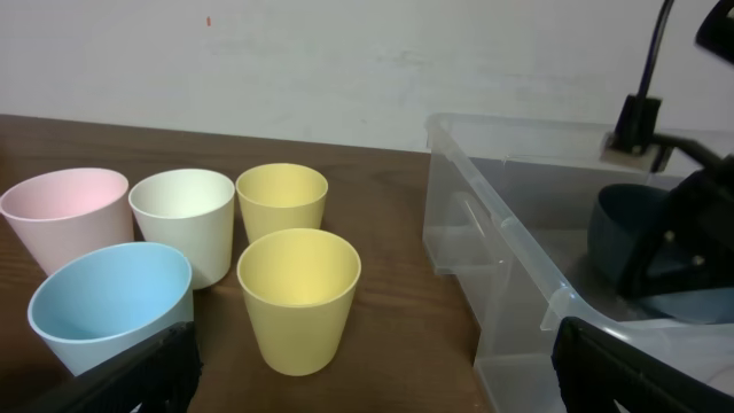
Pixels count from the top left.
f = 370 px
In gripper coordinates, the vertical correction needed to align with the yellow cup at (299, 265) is 86 mm down.
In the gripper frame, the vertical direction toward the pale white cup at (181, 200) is down.
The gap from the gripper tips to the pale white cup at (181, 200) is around 285 mm.
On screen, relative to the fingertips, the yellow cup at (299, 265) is higher.
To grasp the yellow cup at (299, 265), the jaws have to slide left.
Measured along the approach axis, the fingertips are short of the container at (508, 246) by 121 mm.
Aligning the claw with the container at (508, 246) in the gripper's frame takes 84 mm right and 48 mm down.
